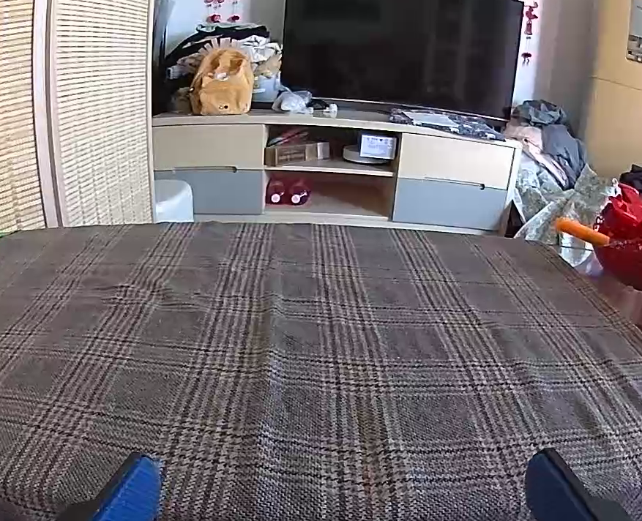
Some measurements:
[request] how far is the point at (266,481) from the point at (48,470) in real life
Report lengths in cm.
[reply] It comes to 16.1 cm.
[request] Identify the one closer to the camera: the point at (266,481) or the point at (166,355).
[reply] The point at (266,481).
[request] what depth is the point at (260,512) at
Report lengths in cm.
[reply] 24.4 cm from the camera.
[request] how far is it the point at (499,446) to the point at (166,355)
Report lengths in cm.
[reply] Estimated: 29.6 cm.
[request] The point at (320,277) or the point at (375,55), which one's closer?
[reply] Should be the point at (320,277).
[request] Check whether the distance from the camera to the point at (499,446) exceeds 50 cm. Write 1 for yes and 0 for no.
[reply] 0
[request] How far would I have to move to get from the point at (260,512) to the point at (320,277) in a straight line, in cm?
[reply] Best guess: 33.5 cm.
